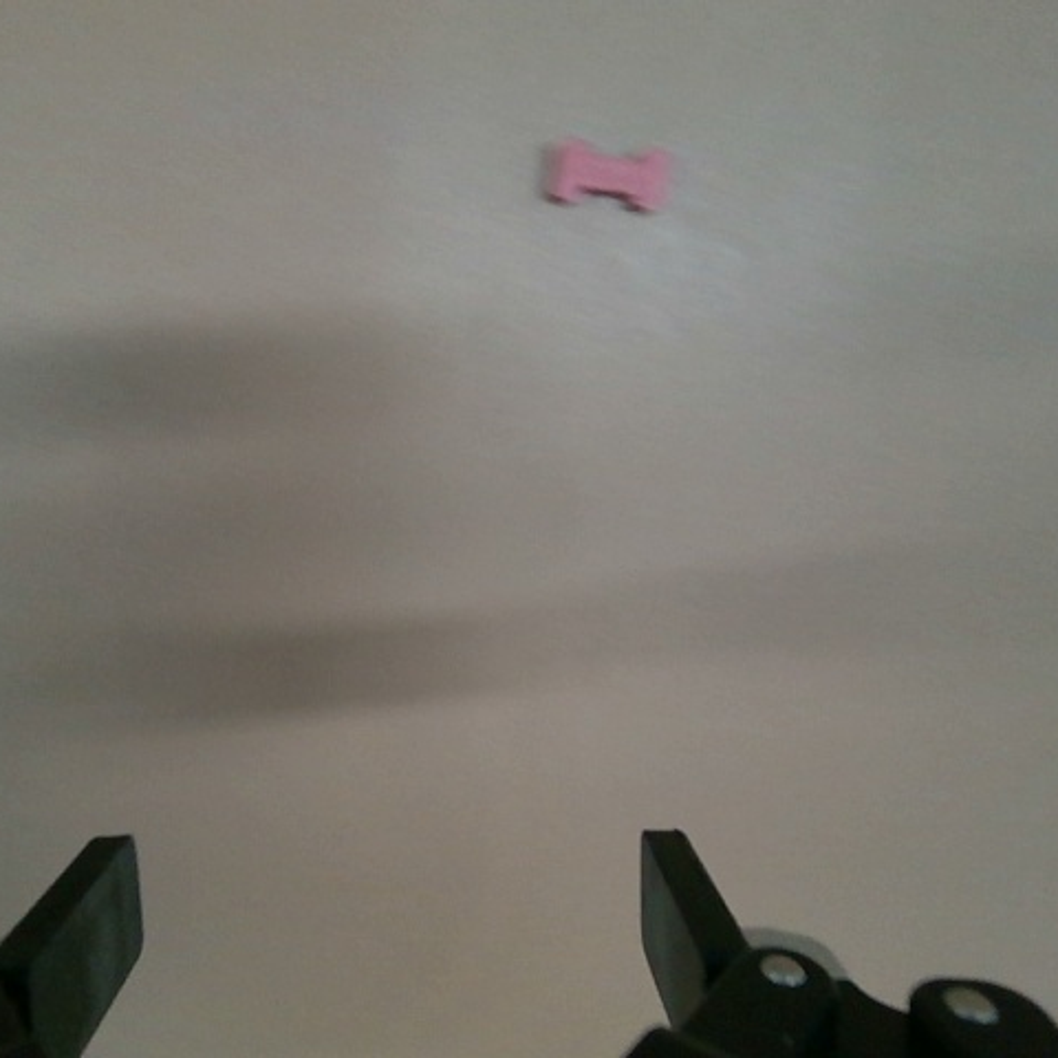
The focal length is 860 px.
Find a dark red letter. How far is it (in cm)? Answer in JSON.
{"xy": [605, 173], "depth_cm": 25.1}
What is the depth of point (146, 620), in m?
0.279
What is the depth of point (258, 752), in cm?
29.3
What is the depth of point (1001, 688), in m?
0.299
